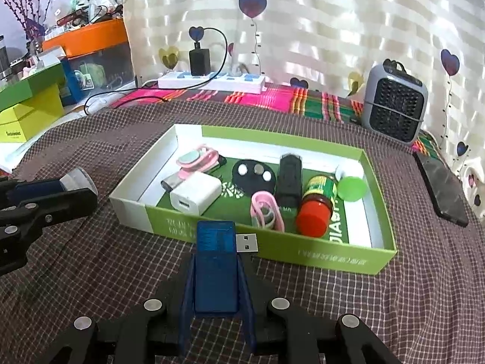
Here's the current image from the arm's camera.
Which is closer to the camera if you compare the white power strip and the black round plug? black round plug
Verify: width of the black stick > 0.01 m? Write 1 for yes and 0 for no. 1
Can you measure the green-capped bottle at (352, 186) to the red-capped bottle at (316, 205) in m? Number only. 0.062
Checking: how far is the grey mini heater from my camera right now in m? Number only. 0.271
